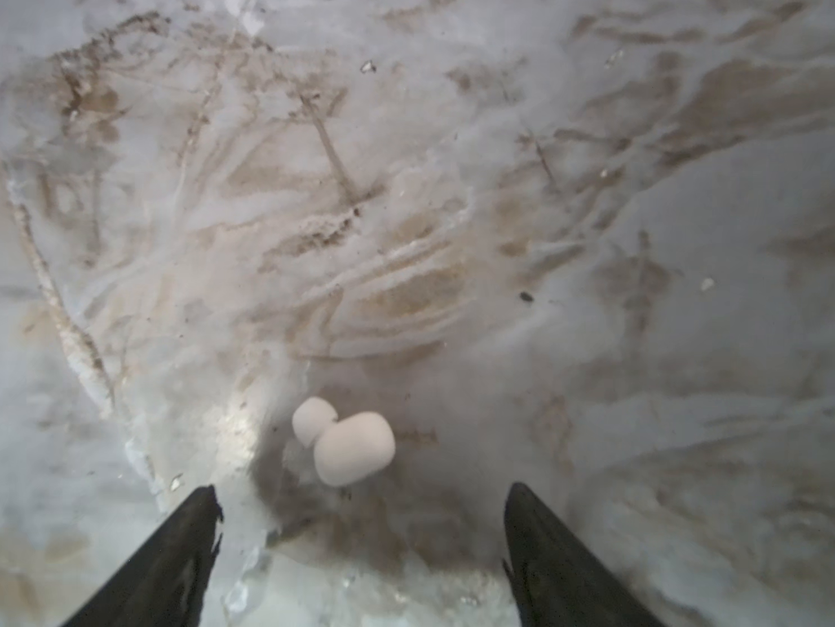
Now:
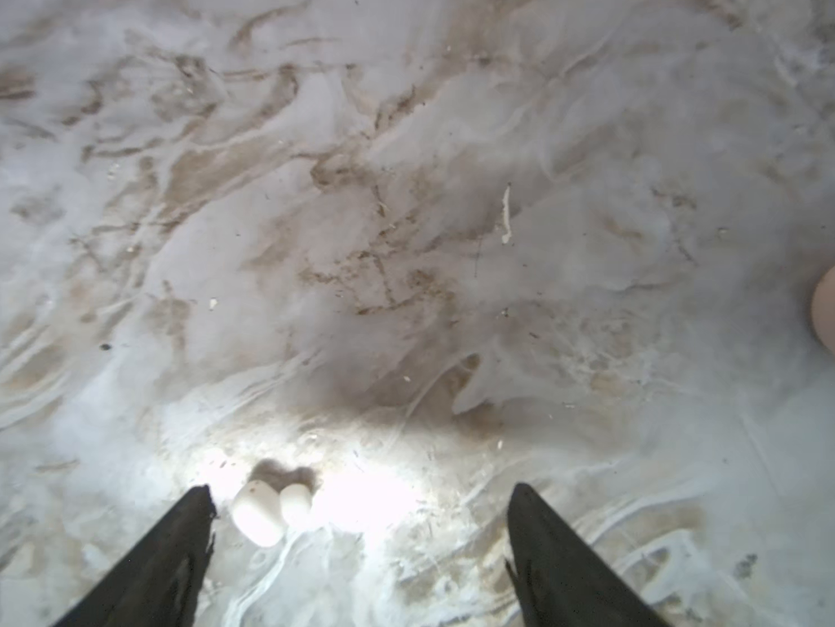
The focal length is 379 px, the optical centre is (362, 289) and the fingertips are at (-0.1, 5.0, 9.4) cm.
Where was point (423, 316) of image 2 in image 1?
out of view
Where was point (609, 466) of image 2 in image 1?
out of view
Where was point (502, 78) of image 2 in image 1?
out of view
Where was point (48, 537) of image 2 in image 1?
[359, 522]
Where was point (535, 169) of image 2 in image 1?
out of view
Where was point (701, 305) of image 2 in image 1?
out of view
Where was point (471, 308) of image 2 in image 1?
out of view
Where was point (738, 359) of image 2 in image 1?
out of view
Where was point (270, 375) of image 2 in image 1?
[765, 412]
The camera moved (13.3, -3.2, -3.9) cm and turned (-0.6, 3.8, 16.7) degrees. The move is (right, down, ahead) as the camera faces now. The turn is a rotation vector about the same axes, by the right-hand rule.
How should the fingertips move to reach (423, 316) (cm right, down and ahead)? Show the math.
Match in image 1: out of view, so can't triangulate
Depth by eye ~ 13.7 cm
Right of the camera = (x - centre x) * depth / focal length = (423 - 362) * 13.7 / 379 = 2.2 cm
Down from the camera = (y - centre y) * depth / focal length = (316 - 289) * 13.7 / 379 = 1.0 cm
Offset = (right, down, depth) - fingertips = (2.2, 1.0, 13.7) - (-0.1, 5.0, 9.4) = (2.3, -4.0, 4.3) cm
Between the fingers? no
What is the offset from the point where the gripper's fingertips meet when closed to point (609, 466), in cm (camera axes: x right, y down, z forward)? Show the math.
Match in image 1: out of view, so can't triangulate
Depth by eye ~ 13.6 cm
Right of the camera ~ 8.9 cm
Down from the camera ~ 6.0 cm
Offset = (right, down, depth) - fingertips = (8.9, 6.0, 13.6) - (-0.1, 5.0, 9.4) = (9.0, 1.0, 4.2) cm
Between the fingers? no
